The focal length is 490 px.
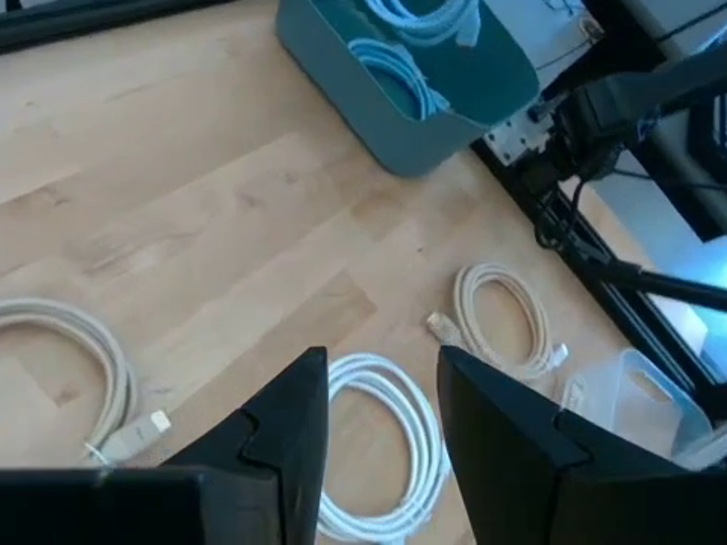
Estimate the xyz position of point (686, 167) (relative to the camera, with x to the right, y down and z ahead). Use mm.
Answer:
(512, -167, 805)

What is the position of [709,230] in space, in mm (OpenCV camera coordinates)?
(572, -69, 841)

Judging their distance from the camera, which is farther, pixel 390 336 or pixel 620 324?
pixel 620 324

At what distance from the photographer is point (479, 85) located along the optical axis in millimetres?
589

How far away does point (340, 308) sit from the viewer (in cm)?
43.8

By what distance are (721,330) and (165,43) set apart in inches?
32.67

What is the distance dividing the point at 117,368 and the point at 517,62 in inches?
19.94

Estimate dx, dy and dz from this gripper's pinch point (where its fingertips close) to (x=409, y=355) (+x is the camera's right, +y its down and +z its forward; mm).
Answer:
(38, 56, 348)

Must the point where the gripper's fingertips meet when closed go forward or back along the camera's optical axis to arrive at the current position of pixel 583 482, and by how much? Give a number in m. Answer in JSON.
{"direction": "back", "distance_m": 0.054}

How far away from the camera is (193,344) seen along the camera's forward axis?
358 mm

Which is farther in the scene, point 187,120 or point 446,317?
point 446,317

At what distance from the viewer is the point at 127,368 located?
0.320 meters

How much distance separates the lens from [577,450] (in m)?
0.063

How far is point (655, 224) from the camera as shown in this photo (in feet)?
2.645

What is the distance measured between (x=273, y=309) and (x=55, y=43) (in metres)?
0.287

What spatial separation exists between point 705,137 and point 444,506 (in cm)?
74.5

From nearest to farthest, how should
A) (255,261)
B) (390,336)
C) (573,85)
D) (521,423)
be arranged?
1. (521,423)
2. (255,261)
3. (390,336)
4. (573,85)

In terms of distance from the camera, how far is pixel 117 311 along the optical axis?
338 mm

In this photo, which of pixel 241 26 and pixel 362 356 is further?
pixel 241 26

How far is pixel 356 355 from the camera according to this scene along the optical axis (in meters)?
0.422

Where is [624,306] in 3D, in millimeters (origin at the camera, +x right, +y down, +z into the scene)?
(335, 44, 648)

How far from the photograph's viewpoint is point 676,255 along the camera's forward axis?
0.805 m

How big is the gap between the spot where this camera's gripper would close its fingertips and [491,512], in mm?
39

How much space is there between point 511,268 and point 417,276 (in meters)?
0.144

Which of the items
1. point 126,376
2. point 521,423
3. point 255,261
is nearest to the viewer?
point 521,423

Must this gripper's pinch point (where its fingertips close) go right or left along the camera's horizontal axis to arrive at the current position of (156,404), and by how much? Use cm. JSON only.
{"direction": "left", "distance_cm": 14.6}

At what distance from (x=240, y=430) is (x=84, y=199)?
1.168 feet
